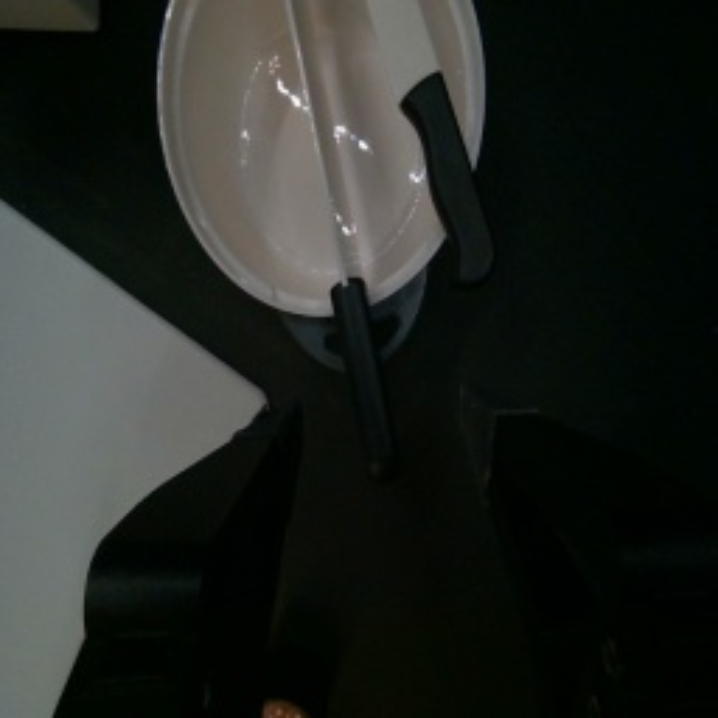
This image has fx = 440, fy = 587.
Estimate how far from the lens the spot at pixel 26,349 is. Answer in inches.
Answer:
8.7 inches.
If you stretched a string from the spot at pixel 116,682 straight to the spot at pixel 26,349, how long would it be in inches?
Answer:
8.2 inches.
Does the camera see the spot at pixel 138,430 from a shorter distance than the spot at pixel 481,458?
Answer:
No.
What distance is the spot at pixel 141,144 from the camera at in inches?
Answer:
8.3 inches.
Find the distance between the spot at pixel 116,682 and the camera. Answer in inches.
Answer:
2.6 inches.
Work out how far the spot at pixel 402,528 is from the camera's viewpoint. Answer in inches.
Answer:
8.5 inches.
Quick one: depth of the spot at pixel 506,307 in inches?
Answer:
8.1 inches.
